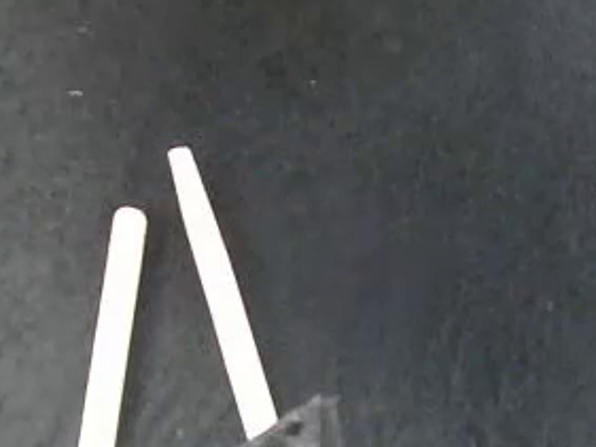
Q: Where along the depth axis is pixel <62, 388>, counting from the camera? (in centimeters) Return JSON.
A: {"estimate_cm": 17.3}
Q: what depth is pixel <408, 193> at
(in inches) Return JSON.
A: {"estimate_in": 6.9}
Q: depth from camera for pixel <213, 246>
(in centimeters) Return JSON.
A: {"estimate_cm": 17.7}
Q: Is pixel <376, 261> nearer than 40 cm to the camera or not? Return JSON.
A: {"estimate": true}
